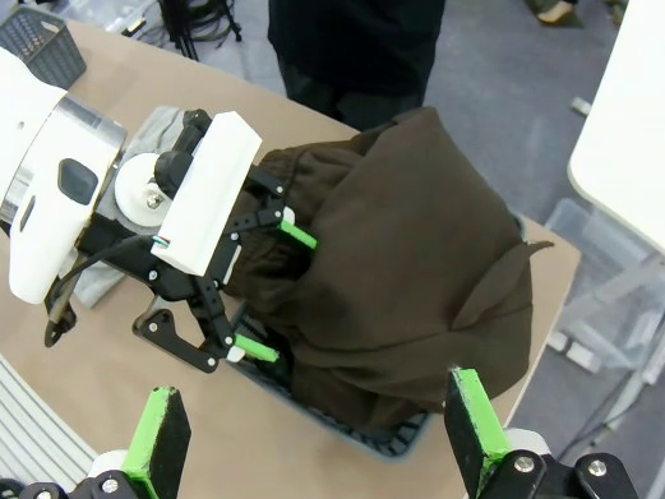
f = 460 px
**Which is nearest the camera out of the surface at (x=213, y=377) and the surface at (x=309, y=105)?**
the surface at (x=213, y=377)

**Which is nearest the camera out of the surface at (x=346, y=151) and the surface at (x=209, y=149)?**
the surface at (x=209, y=149)

**Which is nearest the camera out of the surface at (x=24, y=351) and the surface at (x=419, y=202)?**
the surface at (x=419, y=202)

**From the viewpoint of this shot, is the surface at (x=336, y=241) under 60cm away? Reply YES or NO.**
YES

